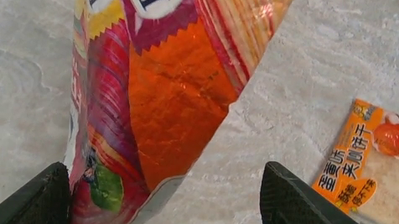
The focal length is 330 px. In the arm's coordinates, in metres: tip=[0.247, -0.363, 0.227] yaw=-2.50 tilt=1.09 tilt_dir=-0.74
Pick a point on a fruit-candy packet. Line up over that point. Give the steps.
Fruit-candy packet: pixel (178, 74)
Going straight down, the gripper lands at: (164, 180)
Gap right in the image: about 0.017 m
Gap up in the image: about 0.012 m
Image right, in the arm's axes = (cos(yaw), sin(yaw)) = (cos(-2.50), sin(-2.50)) = (-0.801, -0.598)
Image up, in the arm's axes = (-sin(yaw), cos(yaw)) = (0.598, -0.801)
Move = gap right * image right + gap up * image up = 0.017 * (-0.801, -0.598) + 0.012 * (0.598, -0.801) = (-0.006, -0.020) m
Target = tip + move = (0.247, -0.363) + (-0.006, -0.020) = (0.241, -0.383) m
Length of the move = sqrt((-0.006)^2 + (-0.020)^2) = 0.021 m
Already lined up (within 0.02 m)? 0.021 >= 0.02, so no
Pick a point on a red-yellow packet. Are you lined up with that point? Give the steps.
Red-yellow packet: pixel (168, 59)
Going straight down, the gripper lands at: (164, 180)
Gap right in the image: about 0.016 m
Gap up in the image: about 0.016 m
Image right, in the arm's axes = (cos(yaw), sin(yaw)) = (cos(-2.50), sin(-2.50)) = (-0.801, -0.598)
Image up, in the arm's axes = (-sin(yaw), cos(yaw)) = (0.598, -0.801)
Move = gap right * image right + gap up * image up = 0.016 * (-0.801, -0.598) + 0.016 * (0.598, -0.801) = (-0.003, -0.022) m
Target = tip + move = (0.247, -0.363) + (-0.003, -0.022) = (0.244, -0.385) m
Length of the move = sqrt((-0.003)^2 + (-0.022)^2) = 0.022 m
Lined up (within 0.02 m)? 0.022 >= 0.02, so no
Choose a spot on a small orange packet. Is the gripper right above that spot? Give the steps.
Small orange packet: pixel (374, 159)
Going straight down, the gripper lands at: (164, 180)
Gap right in the image: about 0.101 m
Gap up in the image: about 0.053 m
Image right, in the arm's axes = (cos(yaw), sin(yaw)) = (cos(-2.50), sin(-2.50)) = (-0.801, -0.598)
Image up, in the arm's axes = (-sin(yaw), cos(yaw)) = (0.598, -0.801)
Move = gap right * image right + gap up * image up = 0.101 * (-0.801, -0.598) + 0.053 * (0.598, -0.801) = (-0.049, -0.103) m
Target = tip + move = (0.247, -0.363) + (-0.049, -0.103) = (0.198, -0.466) m
Length of the move = sqrt((-0.049)^2 + (-0.103)^2) = 0.114 m
Lined up (within 0.02 m)? 0.114 >= 0.02, so no
